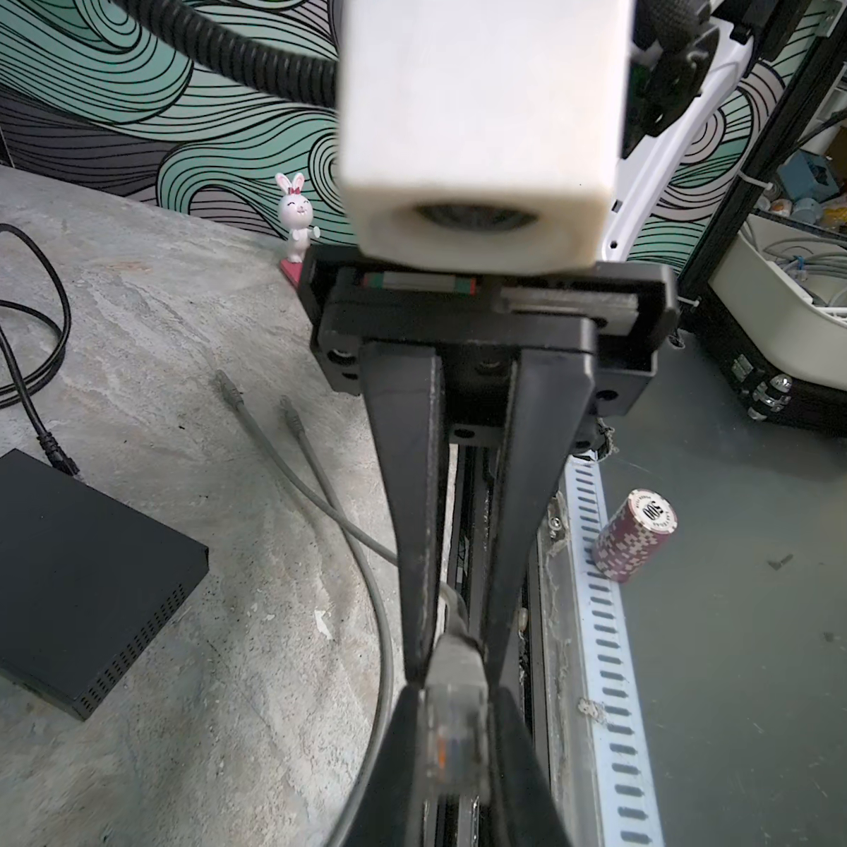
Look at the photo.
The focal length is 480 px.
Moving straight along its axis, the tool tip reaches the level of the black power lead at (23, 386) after 28.7 centimetres.
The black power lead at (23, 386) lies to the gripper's left.
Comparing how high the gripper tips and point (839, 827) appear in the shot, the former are higher.
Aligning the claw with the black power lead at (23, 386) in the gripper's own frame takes 32.4 centimetres left and 4.5 centimetres down.
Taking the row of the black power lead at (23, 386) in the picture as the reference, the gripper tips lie below it.
